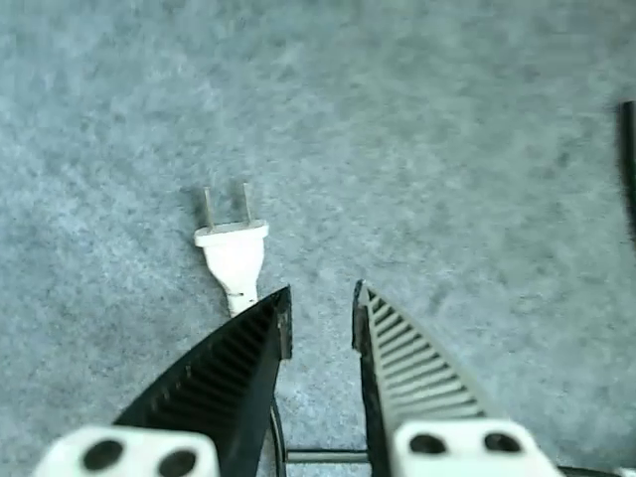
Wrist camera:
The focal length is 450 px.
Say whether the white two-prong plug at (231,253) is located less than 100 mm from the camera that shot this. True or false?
False.
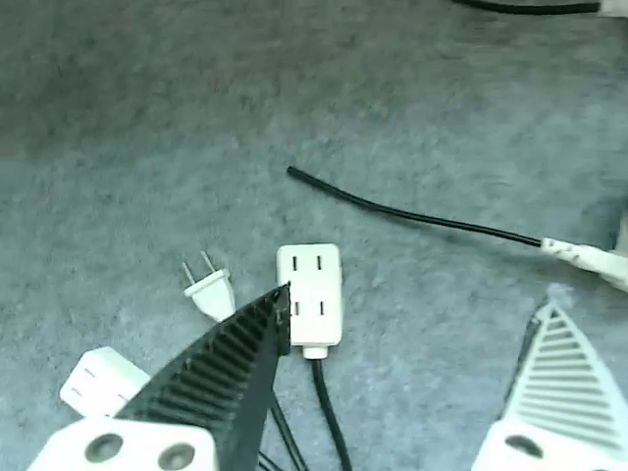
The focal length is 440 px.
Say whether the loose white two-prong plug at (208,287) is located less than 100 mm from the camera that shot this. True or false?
False.
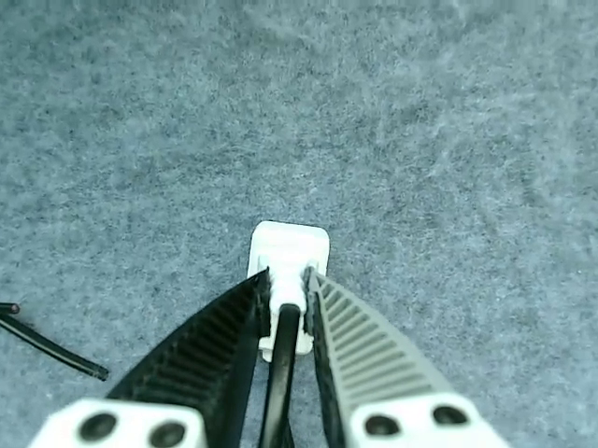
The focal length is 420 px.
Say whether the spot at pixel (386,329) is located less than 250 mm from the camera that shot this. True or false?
True.
